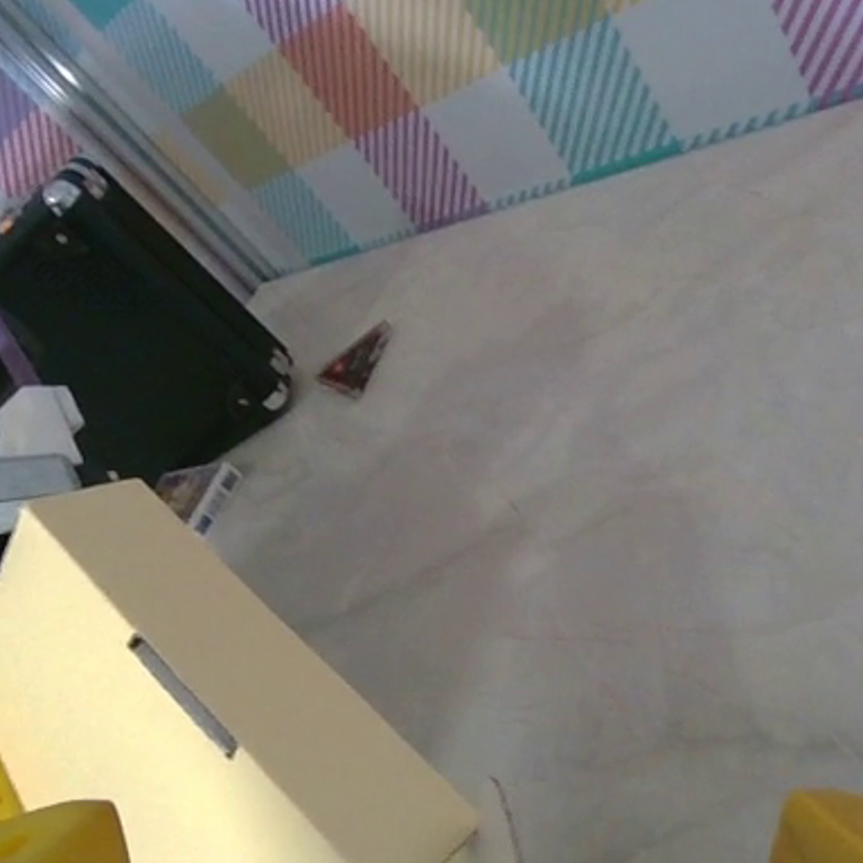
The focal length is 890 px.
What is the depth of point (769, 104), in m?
0.503
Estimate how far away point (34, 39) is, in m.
0.779
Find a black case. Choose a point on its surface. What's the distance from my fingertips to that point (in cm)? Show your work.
Where the fingertips would meet: pixel (447, 846), depth ~ 9.3 cm
Black case: pixel (170, 368), depth ~ 61.2 cm
Forward = object depth - fingertip depth = 61.2 - 9.3 = 51.9 cm
Right of the fingertips ~ -18.4 cm
Down from the fingertips ~ -13.5 cm
Straight-line distance = sqrt(forward**2 + right**2 + down**2) = sqrt(51.9**2 + (-18.4)**2 + (-13.5)**2) = 56.7 cm
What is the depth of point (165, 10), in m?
0.688
